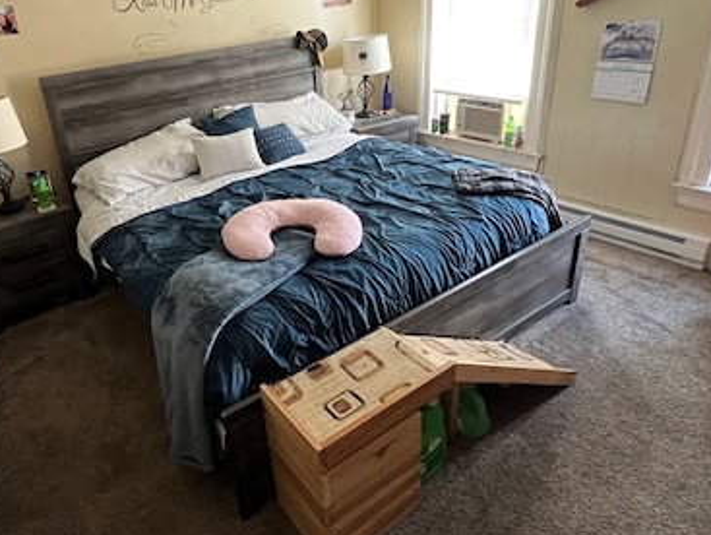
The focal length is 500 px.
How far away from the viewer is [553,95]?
3278 millimetres

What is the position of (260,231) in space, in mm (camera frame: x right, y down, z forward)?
(-392, -151, 1950)

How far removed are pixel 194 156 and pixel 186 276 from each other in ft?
4.09

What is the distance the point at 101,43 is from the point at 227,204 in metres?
1.42

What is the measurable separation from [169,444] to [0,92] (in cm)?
215

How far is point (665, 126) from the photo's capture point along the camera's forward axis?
9.65 ft

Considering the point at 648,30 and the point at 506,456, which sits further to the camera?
the point at 648,30

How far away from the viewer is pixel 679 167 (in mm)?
2973

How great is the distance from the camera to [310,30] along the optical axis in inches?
140

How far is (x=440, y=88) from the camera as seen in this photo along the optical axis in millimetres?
3915

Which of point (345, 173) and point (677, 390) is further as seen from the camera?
point (345, 173)

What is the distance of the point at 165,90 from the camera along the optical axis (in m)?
2.89

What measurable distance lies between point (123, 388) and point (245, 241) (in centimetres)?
94

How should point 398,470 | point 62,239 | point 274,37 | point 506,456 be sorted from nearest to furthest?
point 398,470 → point 506,456 → point 62,239 → point 274,37

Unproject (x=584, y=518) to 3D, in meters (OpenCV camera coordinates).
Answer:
(0.66, 0.75, 1.82)

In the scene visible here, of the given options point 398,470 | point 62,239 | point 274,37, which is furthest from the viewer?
point 274,37

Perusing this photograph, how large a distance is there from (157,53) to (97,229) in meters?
1.35

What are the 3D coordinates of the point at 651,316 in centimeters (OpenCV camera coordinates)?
(133, 19, 270)

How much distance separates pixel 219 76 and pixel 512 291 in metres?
2.20

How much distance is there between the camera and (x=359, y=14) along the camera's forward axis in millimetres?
3895

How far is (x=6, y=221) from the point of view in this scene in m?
2.34

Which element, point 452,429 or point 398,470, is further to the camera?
point 452,429

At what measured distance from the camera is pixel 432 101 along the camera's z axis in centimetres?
399
